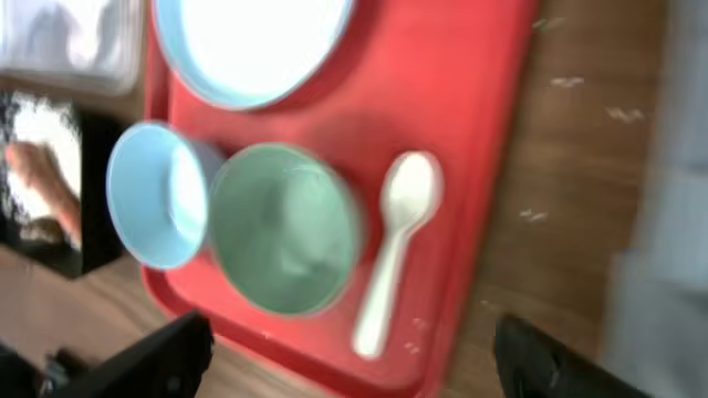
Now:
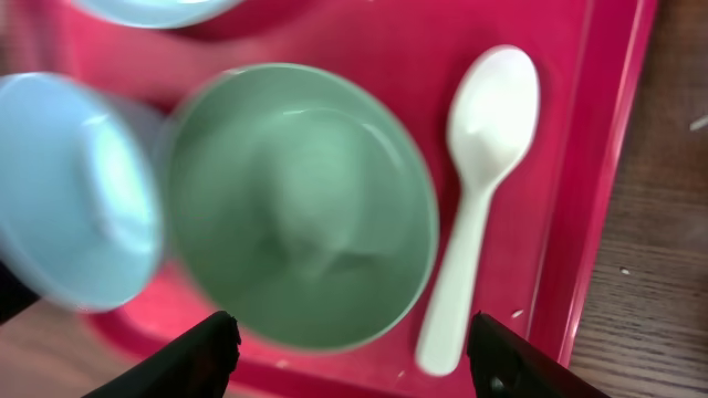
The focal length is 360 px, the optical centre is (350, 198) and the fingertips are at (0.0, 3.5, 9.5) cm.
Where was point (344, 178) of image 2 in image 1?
[316, 214]
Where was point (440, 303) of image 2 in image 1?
[371, 308]
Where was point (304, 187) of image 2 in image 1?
[294, 215]
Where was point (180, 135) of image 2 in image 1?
[228, 175]
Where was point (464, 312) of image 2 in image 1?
[383, 314]
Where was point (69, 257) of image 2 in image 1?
[144, 232]
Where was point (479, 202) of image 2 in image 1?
[394, 241]
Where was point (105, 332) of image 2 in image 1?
[153, 288]
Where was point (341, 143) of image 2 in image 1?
[318, 192]
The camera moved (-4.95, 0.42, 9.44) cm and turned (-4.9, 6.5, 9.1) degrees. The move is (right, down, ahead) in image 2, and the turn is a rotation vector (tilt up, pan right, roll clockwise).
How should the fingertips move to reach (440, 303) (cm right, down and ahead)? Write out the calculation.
Same point in image 1: (371, 308)
Lens distortion: small
With the camera's turn undone = (371, 308) rotated by (4.9, -6.5, -9.1) degrees = (345, 274)
Parallax in x = 345 - 440 = -95 px
Pixels from centre = 345 - 350 = -5 px
Depth = (focal length × move right - pixels from centre × move ahead) / parallax = (360 × (-4.95) - (-5) × 9.44) / (-95) = (-1782 - (-47.2)) / (-95) = -1734.8 / (-95) = 18.3 cm
Right of the camera = (x - centre x) × depth / focal length = (440 - 350) × 18.3 / 360 = 4.6 cm
Down from the camera = (y - centre y) × depth / focal length = (303 - 198) × 18.3 / 360 = 5.3 cm
Offset = (right, down, depth) - fingertips = (4.6, 5.3, 18.3) - (0.0, 3.5, 9.5) = (4.6, 1.8, 8.8) cm
Between the fingers? no
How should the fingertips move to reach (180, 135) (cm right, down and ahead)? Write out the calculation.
Same point in image 1: (228, 175)
Lens distortion: small
With the camera's turn undone = (228, 175) rotated by (4.9, -6.5, -9.1) degrees = (175, 166)
Parallax in y = 166 - 135 = 31 px
Pixels from centre = 166 - 198 = -32 px
Depth = (focal length × move down - pixels from centre × move ahead) / parallax = (360 × 0.42 - (-32) × 9.44) / 31 = (151.2 - (-302.08)) / 31 = 453.28 / 31 = 14.6 cm
Right of the camera = (x - centre x) × depth / focal length = (180 - 350) × 14.6 / 360 = -6.9 cm
Down from the camera = (y - centre y) × depth / focal length = (135 - 198) × 14.6 / 360 = -2.6 cm
Offset = (right, down, depth) - fingertips = (-6.9, -2.6, 14.6) - (0.0, 3.5, 9.5) = (-6.9, -6.1, 5.1) cm
Between the fingers? no
